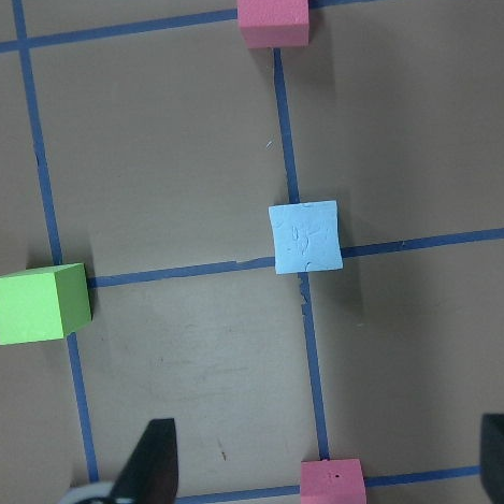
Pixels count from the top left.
### With respect to the gripper, is the pink cube at 328,481 located on the left or on the right?
1. left
2. right
2

### Suppose you drive the end effector forward by 10 centimetres. Would you still come up short of the pink cube at 328,481?
1. No
2. Yes
2

### in my own camera frame should I move up or down so I'm pointing straight at the pink cube at 328,481
1. down
2. up
1

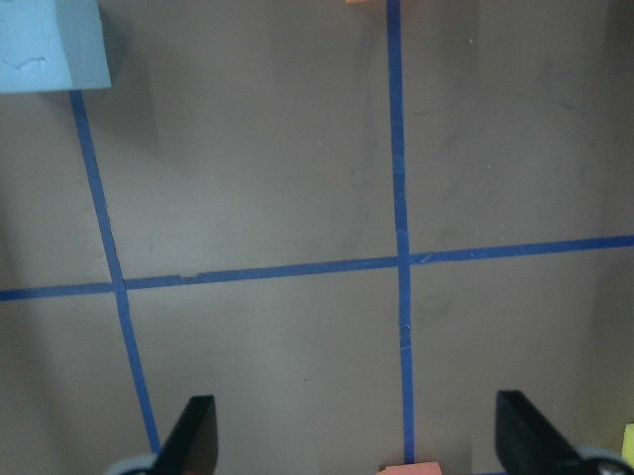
### With respect to the gripper, is the block at 52,39 located on the left or on the right?
1. left
2. right
1

### Suppose you drive the end effector forward by 4 centimetres. Would you still come up short of the block at 52,39?
1. No
2. Yes
2

### in my own camera frame should I move up or down so I'm pointing straight at the block at 52,39
1. up
2. down
1

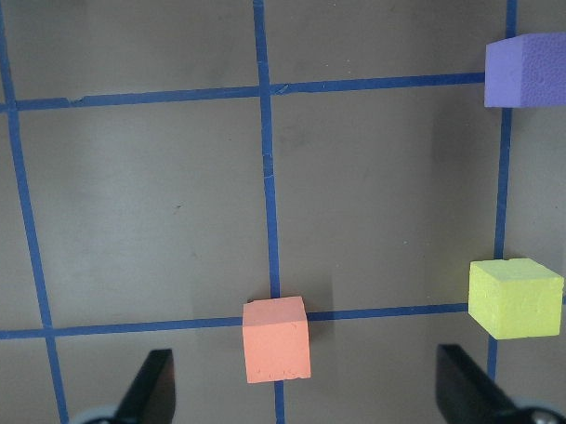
### With respect to the gripper, is the block at 515,294 located on the left or on the right?
1. right
2. left
1

### Suppose you drive the end effector forward by 40 centimetres. Would you still come up short of the block at 515,294?
1. Yes
2. No
2

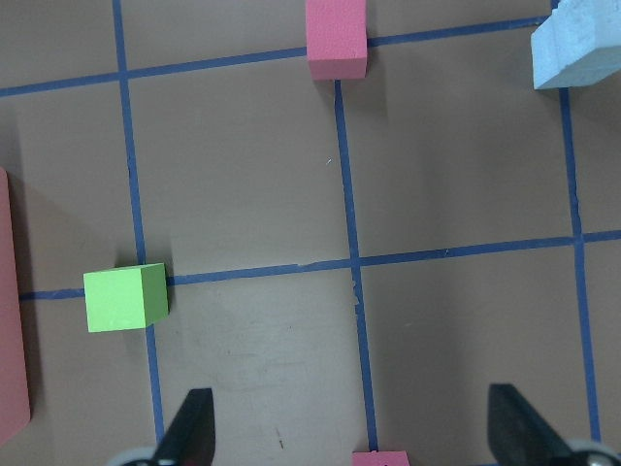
### Suppose you drive the end effector forward by 10 centimetres. Would you still come up short of the block at 335,21?
1. Yes
2. No
1

